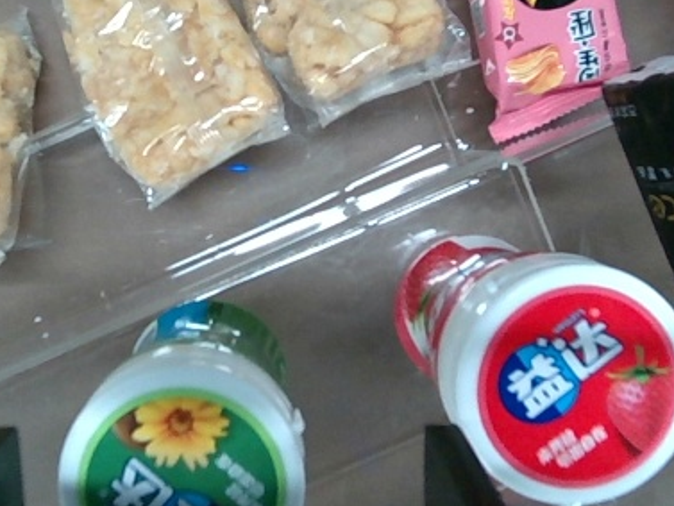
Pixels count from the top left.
> Need to know if the green gum seen at (183, 472) is further from the camera than the spot at pixel (138, 131).
no
> Need to know if the spot at pixel (303, 261) is further from the camera than the red-lidded jar seen at (567, 385).
yes
> Need to know if the spot at pixel (671, 33) is further from the camera than the spot at pixel (220, 444).
yes
